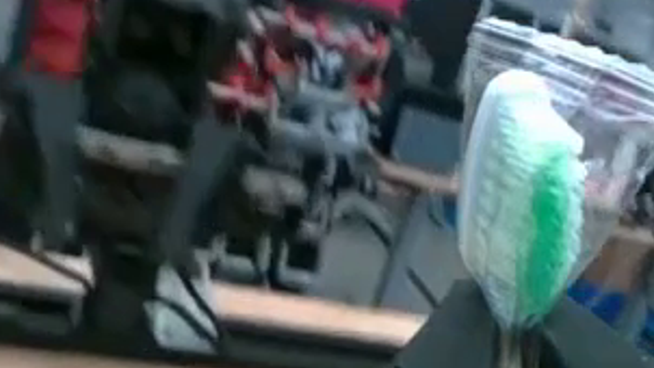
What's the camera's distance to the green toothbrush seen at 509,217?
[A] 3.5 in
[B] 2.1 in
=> [A]
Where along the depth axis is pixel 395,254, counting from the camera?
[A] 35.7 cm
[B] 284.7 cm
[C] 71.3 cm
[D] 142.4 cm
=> [B]
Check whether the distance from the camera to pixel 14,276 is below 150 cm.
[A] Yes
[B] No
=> [A]
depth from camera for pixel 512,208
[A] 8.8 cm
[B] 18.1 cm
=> [A]
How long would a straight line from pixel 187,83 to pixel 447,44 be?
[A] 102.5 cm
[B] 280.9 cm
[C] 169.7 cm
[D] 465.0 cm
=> [D]
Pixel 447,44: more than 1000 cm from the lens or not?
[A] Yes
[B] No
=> [B]
